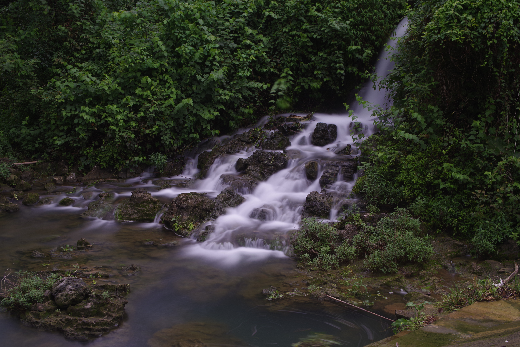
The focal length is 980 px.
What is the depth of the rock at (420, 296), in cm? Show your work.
Opposite edges: (403, 296), (437, 300)
Real size ≈ 32.6 cm
Apparent size = √((437 - 403)² + (300 - 296)²) = 34 px
Depth = focal length × real size / apparent size = 980 × 32.6 / 34 = 939.6 cm
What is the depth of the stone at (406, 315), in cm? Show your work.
Opposite edges: (394, 314), (414, 314)
Real size ≈ 18.4 cm
Apparent size = 414 - 394 = 20 px
Depth = focal length × real size / apparent size = 980 × 18.4 / 20 = 901.6 cm
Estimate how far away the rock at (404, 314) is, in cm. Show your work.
Opposite edges: (394, 314), (414, 315)
Real size ≈ 18.4 cm
Apparent size = √((414 - 394)² + (315 - 314)²) = 20 px
Depth = focal length × real size / apparent size = 980 × 18.4 / 20 = 901.6 cm
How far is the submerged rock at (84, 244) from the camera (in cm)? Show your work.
Opposite edges: (76, 247), (92, 246)
Real size ≈ 19.4 cm
Apparent size = √((92 - 76)² + (247 - 246)²) = 16 px
Depth = focal length × real size / apparent size = 980 × 19.4 / 16 = 1188.2 cm
